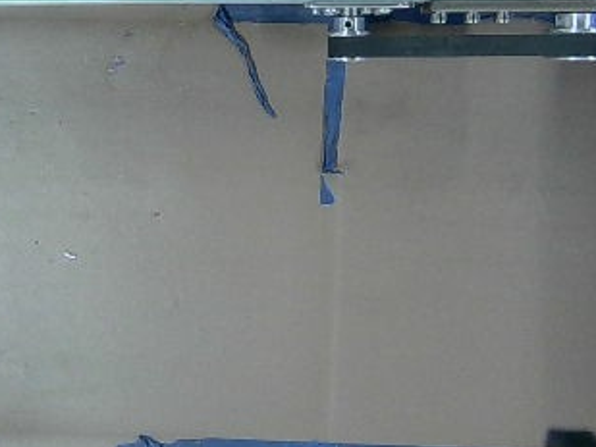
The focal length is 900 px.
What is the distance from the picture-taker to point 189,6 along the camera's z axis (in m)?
0.464

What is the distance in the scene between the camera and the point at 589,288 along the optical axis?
0.504m

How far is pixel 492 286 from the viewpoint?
501 millimetres

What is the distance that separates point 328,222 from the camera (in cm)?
48.9

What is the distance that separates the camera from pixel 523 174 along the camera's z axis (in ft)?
1.610

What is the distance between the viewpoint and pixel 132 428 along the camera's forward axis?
1.652 ft

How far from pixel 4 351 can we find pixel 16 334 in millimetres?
12

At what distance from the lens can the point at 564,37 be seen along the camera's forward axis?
0.410 m

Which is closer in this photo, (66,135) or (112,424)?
(66,135)

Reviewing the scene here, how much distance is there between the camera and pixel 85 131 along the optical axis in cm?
47.3

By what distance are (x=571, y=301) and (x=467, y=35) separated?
0.169 m

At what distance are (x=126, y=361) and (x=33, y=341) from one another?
5.2 centimetres

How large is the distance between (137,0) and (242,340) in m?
0.199

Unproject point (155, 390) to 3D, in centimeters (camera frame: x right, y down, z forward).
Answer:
(-7.9, 9.2, 50.0)

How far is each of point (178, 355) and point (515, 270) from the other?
0.187 meters

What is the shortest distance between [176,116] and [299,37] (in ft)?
0.256

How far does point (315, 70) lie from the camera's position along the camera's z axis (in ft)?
1.555

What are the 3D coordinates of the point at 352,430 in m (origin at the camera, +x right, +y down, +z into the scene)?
(0.028, 0.112, 0.511)

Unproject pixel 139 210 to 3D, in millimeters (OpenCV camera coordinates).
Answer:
(-85, -6, 482)
